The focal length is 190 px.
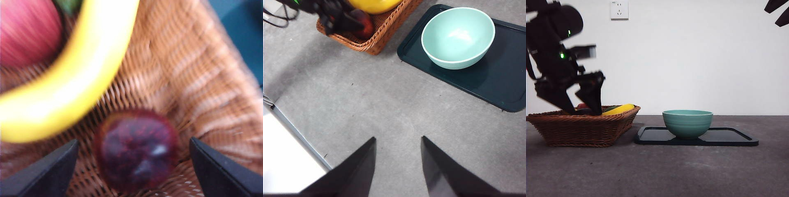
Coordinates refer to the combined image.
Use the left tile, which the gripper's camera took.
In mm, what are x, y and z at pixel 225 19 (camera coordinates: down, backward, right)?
(-89, -211, 103)

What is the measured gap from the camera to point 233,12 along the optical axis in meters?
0.213

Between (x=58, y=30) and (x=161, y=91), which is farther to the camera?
(x=161, y=91)

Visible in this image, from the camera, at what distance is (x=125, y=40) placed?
0.149 metres

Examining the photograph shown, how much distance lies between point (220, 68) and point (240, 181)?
8.7cm

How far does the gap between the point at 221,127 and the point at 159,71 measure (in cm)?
7.7

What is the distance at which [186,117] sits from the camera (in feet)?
0.589

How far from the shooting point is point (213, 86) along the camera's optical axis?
0.146 meters

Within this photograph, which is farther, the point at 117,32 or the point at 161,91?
the point at 161,91

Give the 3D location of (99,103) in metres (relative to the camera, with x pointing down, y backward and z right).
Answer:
(0.005, -0.180, -0.034)

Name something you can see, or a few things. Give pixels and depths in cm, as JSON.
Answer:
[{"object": "basket", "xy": [197, 82], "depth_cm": 15.7}, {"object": "plum", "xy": [135, 151], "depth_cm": 12.1}, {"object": "red fruit", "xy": [24, 33], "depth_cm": 12.9}, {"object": "yellow banana", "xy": [69, 82], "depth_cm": 13.6}]

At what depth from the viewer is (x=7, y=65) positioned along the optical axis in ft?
0.454

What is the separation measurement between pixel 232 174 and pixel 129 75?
129 mm

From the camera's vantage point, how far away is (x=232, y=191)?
0.253ft

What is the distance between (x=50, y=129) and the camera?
135mm

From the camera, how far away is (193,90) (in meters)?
0.163

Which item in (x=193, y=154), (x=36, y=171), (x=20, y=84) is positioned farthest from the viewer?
(x=20, y=84)

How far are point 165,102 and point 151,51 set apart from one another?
54 mm
